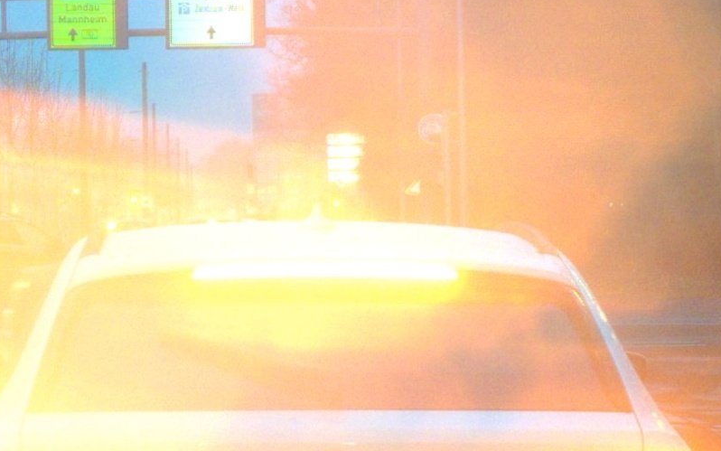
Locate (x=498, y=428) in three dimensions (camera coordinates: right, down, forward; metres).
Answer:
(0.28, 0.41, 6.26)

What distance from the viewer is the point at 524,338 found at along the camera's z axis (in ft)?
20.5

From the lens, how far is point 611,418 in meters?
6.21

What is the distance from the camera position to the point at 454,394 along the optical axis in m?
6.28

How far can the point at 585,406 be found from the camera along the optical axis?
20.2 ft

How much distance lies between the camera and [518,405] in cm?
623

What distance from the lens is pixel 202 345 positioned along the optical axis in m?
6.23

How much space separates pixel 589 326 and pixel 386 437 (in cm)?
47

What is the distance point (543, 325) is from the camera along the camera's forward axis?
6230mm

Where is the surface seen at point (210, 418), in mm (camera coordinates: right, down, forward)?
(-302, 386, 6225)

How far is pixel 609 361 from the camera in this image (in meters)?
6.19

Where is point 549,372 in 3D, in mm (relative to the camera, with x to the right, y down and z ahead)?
(383, 297, 6282)

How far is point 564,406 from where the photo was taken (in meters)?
6.24
